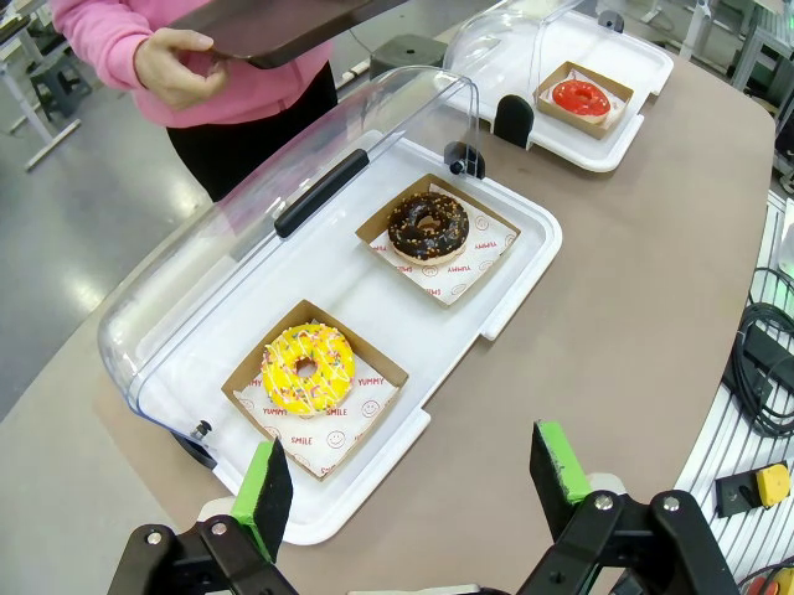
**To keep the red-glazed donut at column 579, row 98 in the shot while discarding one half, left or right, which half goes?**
left

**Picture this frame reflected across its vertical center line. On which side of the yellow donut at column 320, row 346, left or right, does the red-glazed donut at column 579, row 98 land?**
left

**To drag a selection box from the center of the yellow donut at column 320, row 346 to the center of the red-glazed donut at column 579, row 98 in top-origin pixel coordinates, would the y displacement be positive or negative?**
negative

